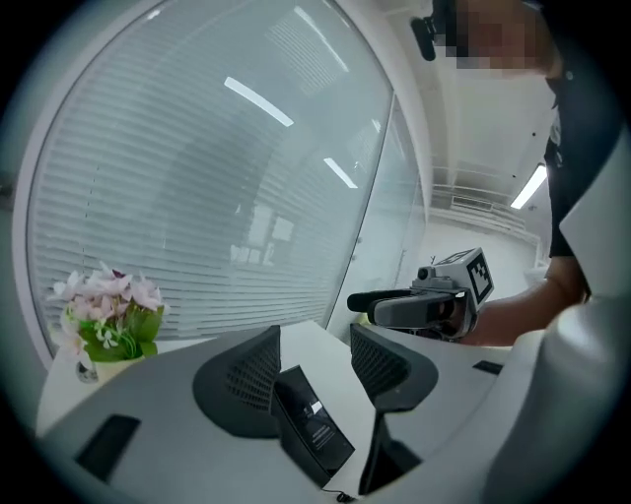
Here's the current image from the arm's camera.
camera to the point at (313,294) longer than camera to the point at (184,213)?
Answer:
yes
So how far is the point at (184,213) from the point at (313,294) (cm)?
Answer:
54.1 cm
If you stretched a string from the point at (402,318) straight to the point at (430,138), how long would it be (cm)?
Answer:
321.7 cm
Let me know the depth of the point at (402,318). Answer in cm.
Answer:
13.0 cm
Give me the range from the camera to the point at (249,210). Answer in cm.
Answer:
36.5 cm
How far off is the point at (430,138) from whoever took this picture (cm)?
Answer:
178.7 cm
